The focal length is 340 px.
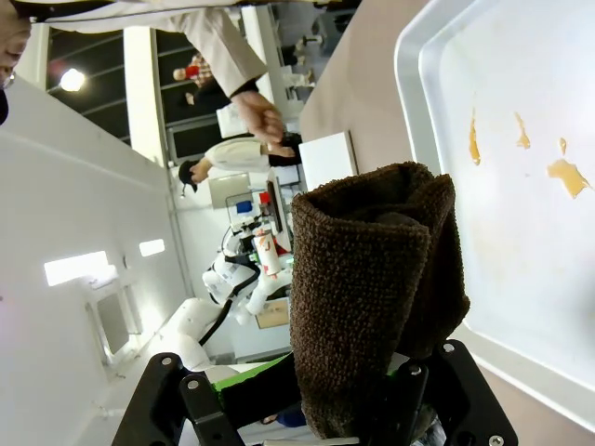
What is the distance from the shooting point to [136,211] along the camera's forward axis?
13.661 feet

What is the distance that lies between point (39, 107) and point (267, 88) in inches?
78.44

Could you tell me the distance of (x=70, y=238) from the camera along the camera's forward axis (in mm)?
2430

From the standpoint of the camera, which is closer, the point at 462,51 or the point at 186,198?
the point at 462,51

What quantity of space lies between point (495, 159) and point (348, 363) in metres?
0.261

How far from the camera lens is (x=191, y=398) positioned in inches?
3.49

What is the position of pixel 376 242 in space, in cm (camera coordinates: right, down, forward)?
(1.9, 0.3, 7.9)

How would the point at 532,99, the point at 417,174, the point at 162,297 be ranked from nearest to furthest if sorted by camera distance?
1. the point at 417,174
2. the point at 532,99
3. the point at 162,297

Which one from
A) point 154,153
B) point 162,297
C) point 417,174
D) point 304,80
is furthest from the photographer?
point 154,153

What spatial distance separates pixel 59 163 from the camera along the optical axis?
7.867 ft

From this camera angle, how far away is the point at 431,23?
10.98 inches

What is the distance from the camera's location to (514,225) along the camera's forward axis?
25.7 cm

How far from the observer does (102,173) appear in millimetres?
3301

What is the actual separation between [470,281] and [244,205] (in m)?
5.901

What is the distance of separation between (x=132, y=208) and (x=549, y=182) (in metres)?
4.531

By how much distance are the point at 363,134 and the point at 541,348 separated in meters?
0.451

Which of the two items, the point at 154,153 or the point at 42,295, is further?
the point at 154,153

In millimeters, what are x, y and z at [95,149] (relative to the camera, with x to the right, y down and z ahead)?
(-2224, -886, 3194)

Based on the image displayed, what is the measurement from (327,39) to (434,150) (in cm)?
207.4

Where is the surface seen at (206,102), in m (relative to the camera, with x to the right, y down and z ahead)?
(-1.155, -1.613, 3.997)

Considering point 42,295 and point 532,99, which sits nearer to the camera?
point 532,99

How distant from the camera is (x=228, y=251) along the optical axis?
1093mm

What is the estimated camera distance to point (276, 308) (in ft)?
10.644
